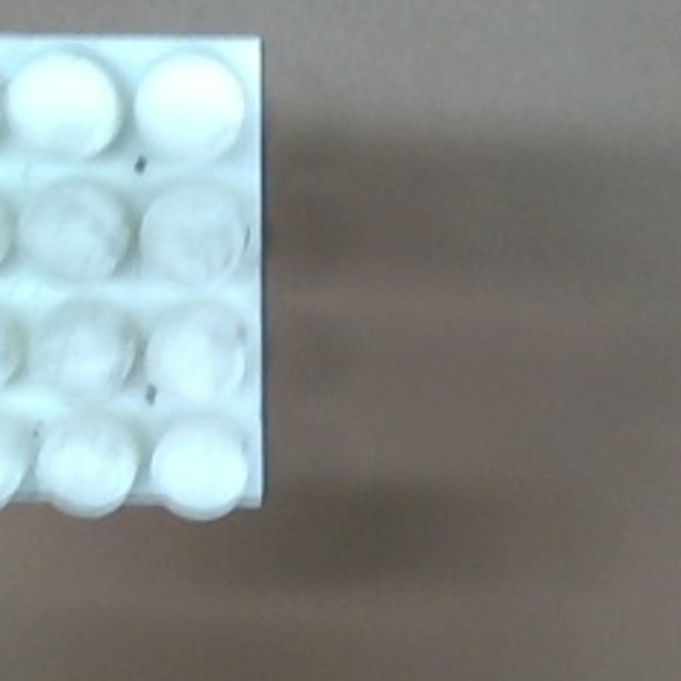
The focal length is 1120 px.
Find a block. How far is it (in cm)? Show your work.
Position in the image: (18, 216)
Edges: (5, 35), (5, 504)
Size in the image = 504 - 35 = 469 px
Actual size ≈ 12.4 cm
Distance = focal length · actual size / size in the image = 1120 · 12.4 / 469 = 29.6 cm
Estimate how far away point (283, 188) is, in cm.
30.1
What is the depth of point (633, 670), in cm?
35.4
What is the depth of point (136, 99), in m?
0.278
